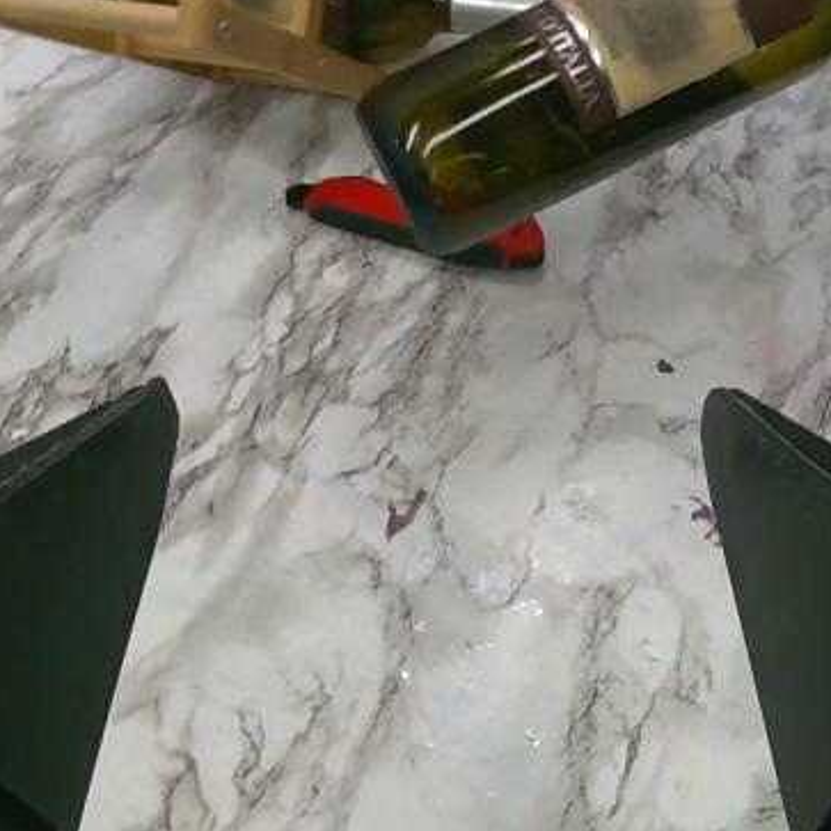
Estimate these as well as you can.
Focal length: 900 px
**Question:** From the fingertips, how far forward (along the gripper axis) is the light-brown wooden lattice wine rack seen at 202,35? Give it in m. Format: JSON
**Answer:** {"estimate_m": 0.236}

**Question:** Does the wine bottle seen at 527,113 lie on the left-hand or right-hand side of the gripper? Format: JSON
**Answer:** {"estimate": "right"}

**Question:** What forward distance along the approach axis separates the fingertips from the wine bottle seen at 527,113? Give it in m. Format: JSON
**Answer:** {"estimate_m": 0.182}

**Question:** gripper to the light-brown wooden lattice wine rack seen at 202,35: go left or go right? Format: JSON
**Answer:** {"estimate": "left"}

